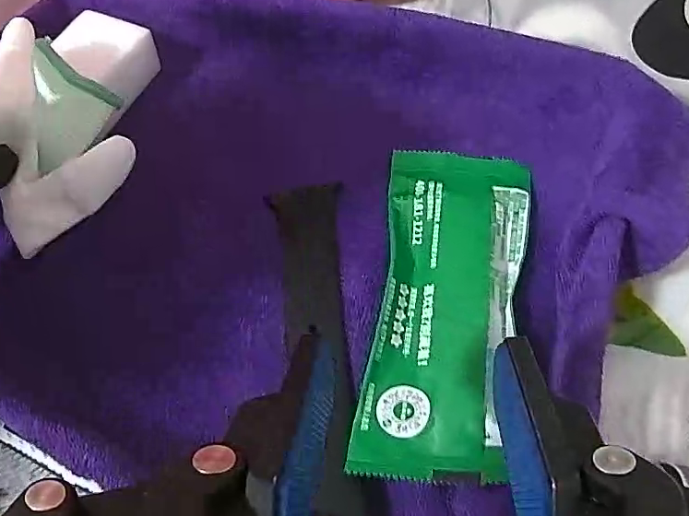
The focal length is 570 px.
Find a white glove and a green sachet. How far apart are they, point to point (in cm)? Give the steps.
White glove: at (51, 181), depth ≈ 19.9 cm
Green sachet: at (438, 318), depth ≈ 18.6 cm
Difference in the image plane ≈ 16.4 cm
Depth difference = 19.9 - 18.6 = 1.3 cm
Total distance = √(difference in the image plane² + depth difference²) = √(16.4² + 1.3²) = 16.5 cm
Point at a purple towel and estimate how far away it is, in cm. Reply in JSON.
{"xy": [236, 170], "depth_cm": 23.2}
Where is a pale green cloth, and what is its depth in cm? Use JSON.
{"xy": [78, 96], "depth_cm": 20.8}
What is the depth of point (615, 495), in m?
0.070
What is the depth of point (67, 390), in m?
0.179
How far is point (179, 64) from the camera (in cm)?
27.1
